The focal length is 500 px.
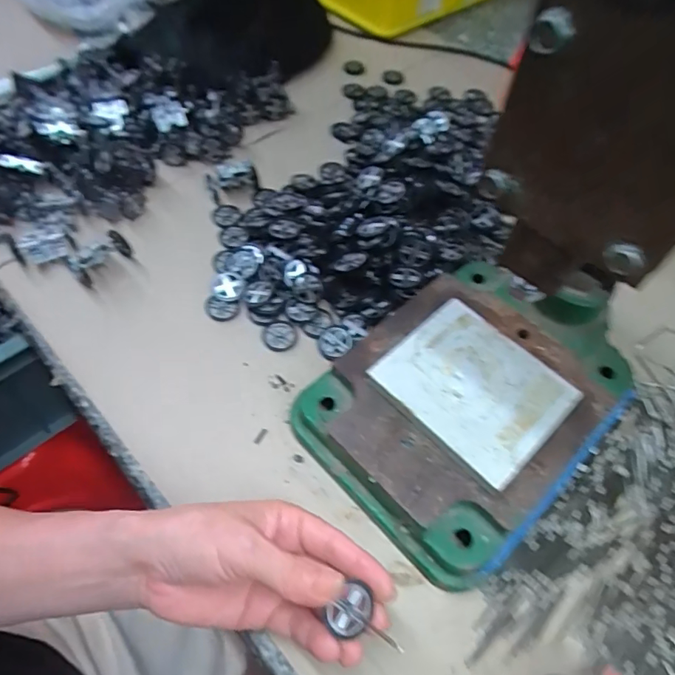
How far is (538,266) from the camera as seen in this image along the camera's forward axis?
0.711ft

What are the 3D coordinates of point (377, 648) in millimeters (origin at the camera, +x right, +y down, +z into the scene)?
(23, 176, 282)

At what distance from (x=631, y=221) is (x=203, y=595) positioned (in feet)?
0.868

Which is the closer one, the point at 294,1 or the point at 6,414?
the point at 6,414

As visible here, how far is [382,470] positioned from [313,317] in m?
0.149

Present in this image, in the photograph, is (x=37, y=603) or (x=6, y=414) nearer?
(x=37, y=603)

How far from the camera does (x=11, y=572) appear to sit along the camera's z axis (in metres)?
0.276

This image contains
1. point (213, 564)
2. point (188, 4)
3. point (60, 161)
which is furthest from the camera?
point (188, 4)

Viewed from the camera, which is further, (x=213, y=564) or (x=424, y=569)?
(x=424, y=569)

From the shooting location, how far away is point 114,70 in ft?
1.759

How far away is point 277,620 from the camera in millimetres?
273

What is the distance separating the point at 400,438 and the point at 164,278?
0.250 meters

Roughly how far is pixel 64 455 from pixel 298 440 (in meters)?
0.420

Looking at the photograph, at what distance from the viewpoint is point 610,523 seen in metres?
0.329

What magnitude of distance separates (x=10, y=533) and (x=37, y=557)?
0.028 metres

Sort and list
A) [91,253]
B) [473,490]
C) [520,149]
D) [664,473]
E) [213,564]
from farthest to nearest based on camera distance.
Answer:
1. [91,253]
2. [664,473]
3. [473,490]
4. [213,564]
5. [520,149]

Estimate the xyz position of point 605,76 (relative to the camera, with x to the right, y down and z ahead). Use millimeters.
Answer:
(80, -78, 148)

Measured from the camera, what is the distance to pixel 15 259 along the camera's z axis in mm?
422

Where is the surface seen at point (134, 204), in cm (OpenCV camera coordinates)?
(-18.7, -12.2, 45.8)

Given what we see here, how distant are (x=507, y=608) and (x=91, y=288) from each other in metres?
0.389

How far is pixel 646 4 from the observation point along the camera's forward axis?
13.3cm

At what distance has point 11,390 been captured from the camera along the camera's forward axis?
0.564m

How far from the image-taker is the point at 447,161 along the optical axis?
485mm
